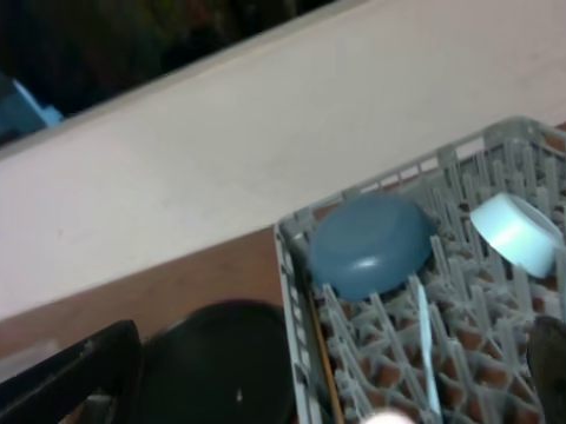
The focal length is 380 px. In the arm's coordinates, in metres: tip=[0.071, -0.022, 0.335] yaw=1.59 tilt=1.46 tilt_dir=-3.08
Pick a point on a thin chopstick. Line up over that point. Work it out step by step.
Thin chopstick: pixel (327, 365)
Going straight down, the gripper lands: below the picture
Gap right in the picture ≈ -0.144 m
Gap up in the picture ≈ 0.259 m
Picture right, in the arm's axes = (cos(yaw), sin(yaw)) = (cos(1.59), sin(1.59)) = (-0.019, 1.000)
Picture up, in the arm's axes = (-sin(yaw), cos(yaw)) = (-1.000, -0.019)
Move = gap right · picture right + gap up · picture up = -0.144 · (-0.019, 1.000) + 0.259 · (-1.000, -0.019) = (-0.256, -0.149) m
Target = tip + move = (0.071, -0.022) + (-0.256, -0.149) = (-0.185, -0.171) m
Length of the move = √((-0.256)² + (-0.149)²) = 0.296 m
Lined up already (within 0.02 m)? 0.296 ≥ 0.02, so no
